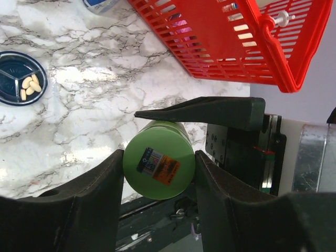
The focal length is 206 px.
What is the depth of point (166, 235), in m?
0.52
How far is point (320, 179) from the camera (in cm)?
8.0
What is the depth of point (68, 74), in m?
0.34
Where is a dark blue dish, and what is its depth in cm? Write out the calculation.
Pixel: (19, 85)
Edges: (23, 53), (23, 105)
Span in pixels = 105 - 53 = 52 px
Physical span ≈ 7.2 cm
Distance = focal length * physical span / span in pixels = 206 * 7.2 / 52 = 28.5 cm
